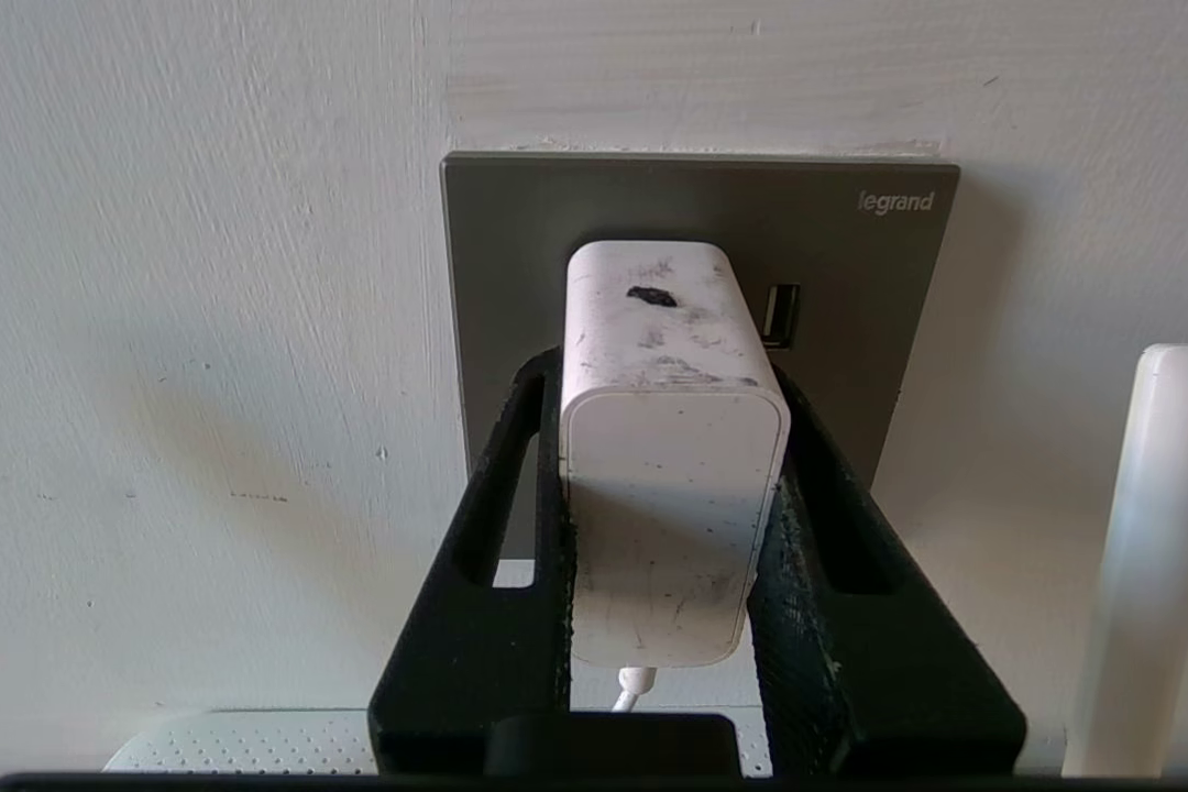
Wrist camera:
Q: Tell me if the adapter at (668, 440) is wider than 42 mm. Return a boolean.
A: false
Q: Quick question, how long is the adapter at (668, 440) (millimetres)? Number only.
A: 71
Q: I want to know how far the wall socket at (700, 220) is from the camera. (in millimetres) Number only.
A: 125
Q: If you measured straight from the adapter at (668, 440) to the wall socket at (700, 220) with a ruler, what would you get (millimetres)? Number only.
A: 49
